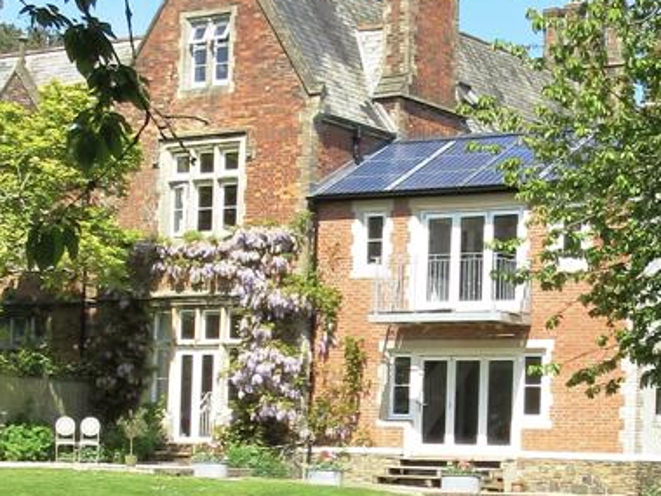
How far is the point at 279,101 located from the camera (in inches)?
1548

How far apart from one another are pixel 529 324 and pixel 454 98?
8.62 meters

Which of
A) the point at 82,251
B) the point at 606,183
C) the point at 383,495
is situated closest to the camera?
the point at 606,183

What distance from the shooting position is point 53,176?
37961mm

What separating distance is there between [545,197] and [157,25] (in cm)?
2137

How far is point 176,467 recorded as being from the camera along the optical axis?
3623cm

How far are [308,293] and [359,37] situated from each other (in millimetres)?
7786

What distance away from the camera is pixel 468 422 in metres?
36.4

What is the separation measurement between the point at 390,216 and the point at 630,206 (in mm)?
17191

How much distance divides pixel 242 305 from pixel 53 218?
3123cm

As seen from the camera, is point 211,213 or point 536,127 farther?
point 211,213

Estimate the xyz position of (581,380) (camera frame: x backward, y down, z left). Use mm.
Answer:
(-22175, 1593, -3029)

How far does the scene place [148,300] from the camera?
40.0 meters

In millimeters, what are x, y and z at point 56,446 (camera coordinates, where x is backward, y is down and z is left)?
(-37893, 4090, 5652)

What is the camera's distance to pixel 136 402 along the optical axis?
3986 cm

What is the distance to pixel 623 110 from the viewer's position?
20.4 meters

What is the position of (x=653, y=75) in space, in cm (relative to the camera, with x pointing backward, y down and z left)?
(-2004, -188, -353)

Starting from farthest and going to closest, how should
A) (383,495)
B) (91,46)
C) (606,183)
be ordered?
(383,495)
(606,183)
(91,46)

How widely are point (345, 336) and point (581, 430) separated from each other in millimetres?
5609

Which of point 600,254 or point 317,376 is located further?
point 317,376

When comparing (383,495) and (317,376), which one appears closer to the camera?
(383,495)

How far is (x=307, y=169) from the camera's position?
127 feet

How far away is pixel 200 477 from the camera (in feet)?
108
